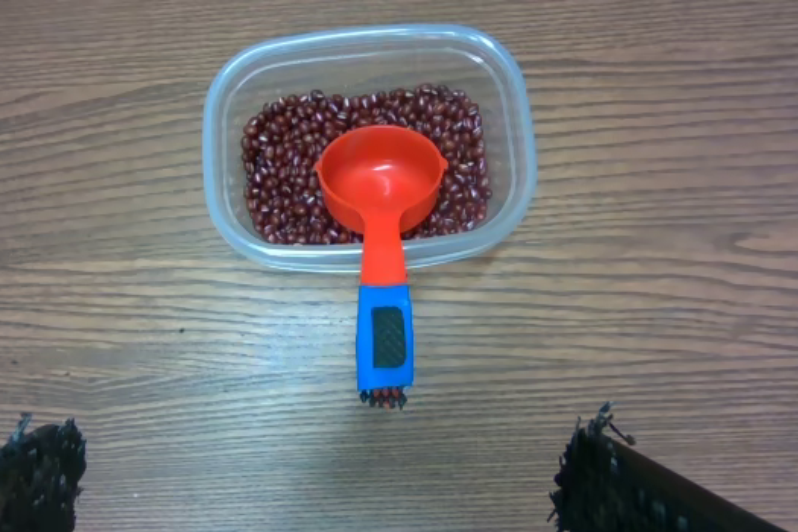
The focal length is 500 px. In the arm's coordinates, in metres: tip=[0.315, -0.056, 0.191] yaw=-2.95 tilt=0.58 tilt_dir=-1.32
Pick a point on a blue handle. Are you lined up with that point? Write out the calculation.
Blue handle: at (383, 341)
Spot straight below the gripper: (342, 380)
Error right in the image ≈ 0.018 m
Error up in the image ≈ 0.022 m
Image right, in the arm's axes = (cos(yaw), sin(yaw)) = (cos(-2.95), sin(-2.95)) = (-0.982, -0.190)
Image up, in the arm's axes = (-sin(yaw), cos(yaw)) = (0.190, -0.982)
Move = error right × image right + error up × image up = 0.018 × (-0.982, -0.190) + 0.022 × (0.190, -0.982) = (-0.013, -0.025) m
Goal = tip + move = (0.315, -0.056) + (-0.013, -0.025) = (0.302, -0.081) m
Distance to move = √((-0.013)² + (-0.025)²) = 0.028 m
Lined up (within 0.02 m)? 0.028 ≥ 0.02, so no
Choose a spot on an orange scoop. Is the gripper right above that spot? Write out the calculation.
Orange scoop: at (380, 167)
Spot straight below the gripper: (342, 380)
Error right in the image ≈ 0.022 m
Error up in the image ≈ 0.121 m
Image right, in the arm's axes = (cos(yaw), sin(yaw)) = (cos(-2.95), sin(-2.95)) = (-0.982, -0.190)
Image up, in the arm's axes = (-sin(yaw), cos(yaw)) = (0.190, -0.982)
Move = error right × image right + error up × image up = 0.022 × (-0.982, -0.190) + 0.121 × (0.190, -0.982) = (0.001, -0.123) m
Goal = tip + move = (0.315, -0.056) + (0.001, -0.123) = (0.316, -0.179) m
Distance to move = √(0.001² + (-0.123)²) = 0.123 m
Lined up (within 0.02 m)? 0.123 ≥ 0.02, so no
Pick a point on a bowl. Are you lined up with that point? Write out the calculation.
Bowl: at (367, 60)
Spot straight below the gripper: (342, 380)
Error right in the image ≈ 0.014 m
Error up in the image ≈ 0.166 m
Image right, in the arm's axes = (cos(yaw), sin(yaw)) = (cos(-2.95), sin(-2.95)) = (-0.982, -0.190)
Image up, in the arm's axes = (-sin(yaw), cos(yaw)) = (0.190, -0.982)
Move = error right × image right + error up × image up = 0.014 × (-0.982, -0.190) + 0.166 × (0.190, -0.982) = (0.018, -0.166) m
Goal = tip + move = (0.315, -0.056) + (0.018, -0.166) = (0.333, -0.222) m
Distance to move = √(0.018² + (-0.166)²) = 0.167 m
Lined up (within 0.02 m)? 0.167 ≥ 0.02, so no
